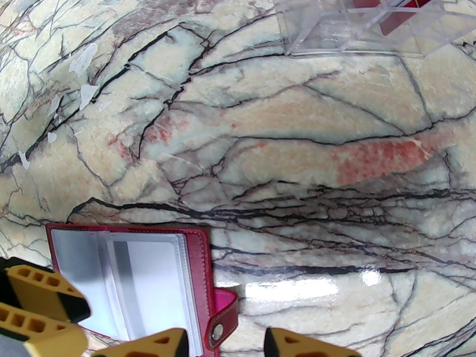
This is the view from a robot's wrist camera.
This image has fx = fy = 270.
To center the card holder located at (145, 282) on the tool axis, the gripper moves 5.9 cm left and 4.9 cm down.
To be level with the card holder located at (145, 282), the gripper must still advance 6.0 cm.
